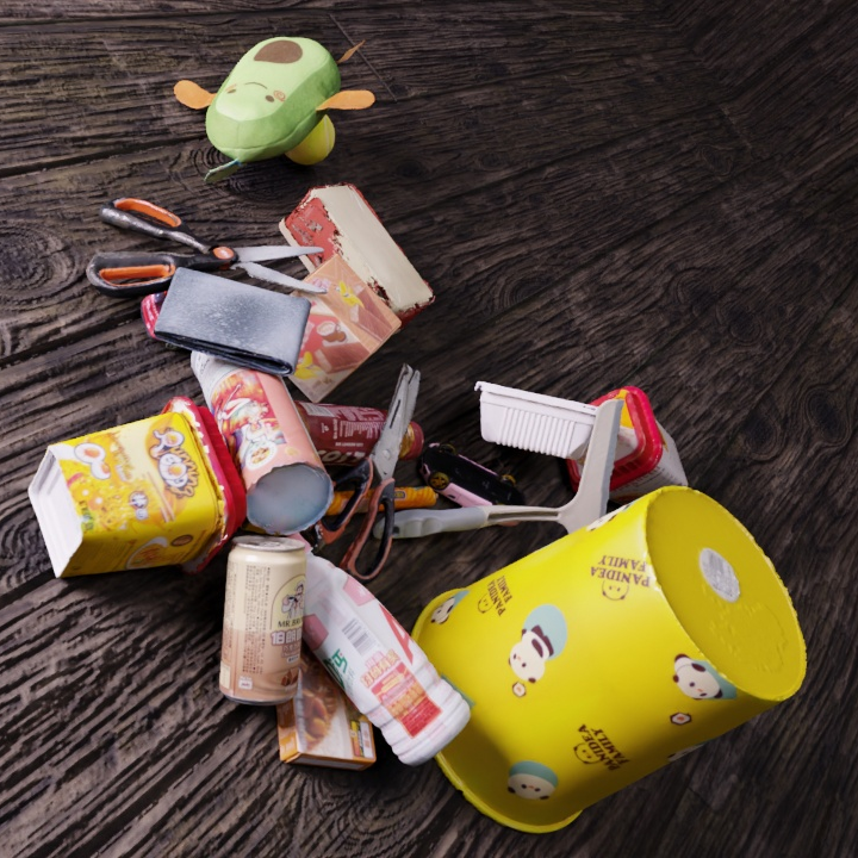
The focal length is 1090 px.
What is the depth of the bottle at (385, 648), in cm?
84.9
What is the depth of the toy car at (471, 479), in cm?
111.6
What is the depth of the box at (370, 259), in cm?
117.4
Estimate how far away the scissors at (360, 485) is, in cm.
98.3
